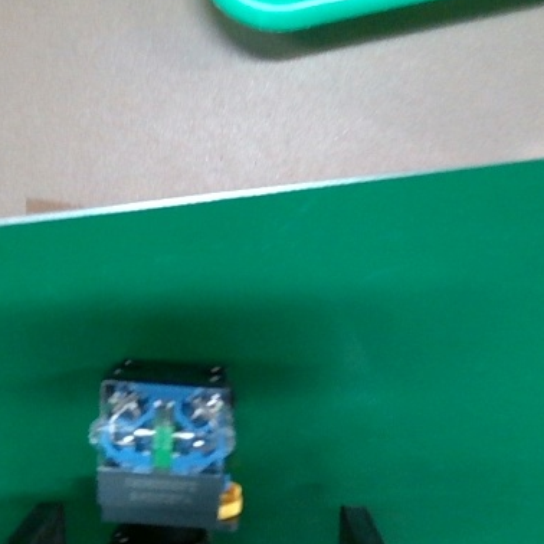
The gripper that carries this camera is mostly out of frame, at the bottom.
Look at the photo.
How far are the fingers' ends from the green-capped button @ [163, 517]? 0.026 m
